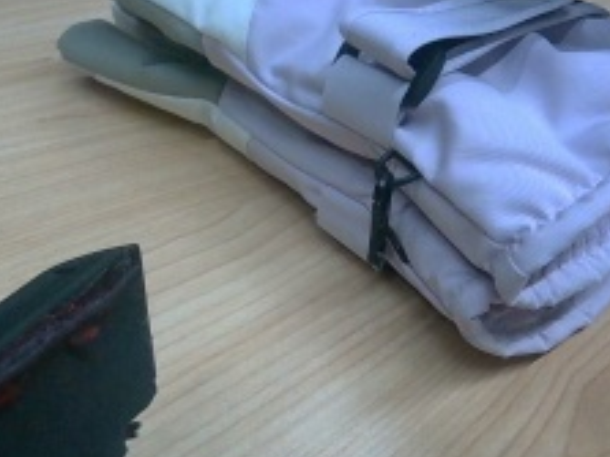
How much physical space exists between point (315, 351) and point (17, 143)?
152mm

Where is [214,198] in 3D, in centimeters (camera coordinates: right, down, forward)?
(-3.1, -1.0, 21.5)

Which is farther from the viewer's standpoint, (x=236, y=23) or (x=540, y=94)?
(x=236, y=23)

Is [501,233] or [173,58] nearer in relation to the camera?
[501,233]

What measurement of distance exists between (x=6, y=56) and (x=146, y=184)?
0.134 m

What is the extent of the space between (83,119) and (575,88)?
0.638 ft

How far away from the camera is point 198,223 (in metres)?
0.204

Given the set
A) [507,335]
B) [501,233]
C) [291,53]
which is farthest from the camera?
[291,53]

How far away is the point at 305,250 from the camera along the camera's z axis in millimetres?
193

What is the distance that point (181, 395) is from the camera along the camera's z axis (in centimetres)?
15.0

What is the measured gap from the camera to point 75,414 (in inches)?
2.80

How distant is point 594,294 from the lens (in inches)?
6.58

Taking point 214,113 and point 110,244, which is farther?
point 214,113

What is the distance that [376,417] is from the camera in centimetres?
14.4

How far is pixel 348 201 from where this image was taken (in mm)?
180

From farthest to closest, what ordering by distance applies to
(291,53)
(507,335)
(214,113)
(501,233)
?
(214,113)
(291,53)
(507,335)
(501,233)

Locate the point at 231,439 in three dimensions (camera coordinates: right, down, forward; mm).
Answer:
(-17, 49, 140)

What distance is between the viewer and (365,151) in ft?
0.554

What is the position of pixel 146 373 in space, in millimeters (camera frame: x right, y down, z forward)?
(-22, 20, 86)

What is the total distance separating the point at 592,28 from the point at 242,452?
0.148 metres

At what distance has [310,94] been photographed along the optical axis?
0.179 metres

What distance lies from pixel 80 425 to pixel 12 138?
0.200 meters

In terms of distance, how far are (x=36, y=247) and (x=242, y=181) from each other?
7.0 cm
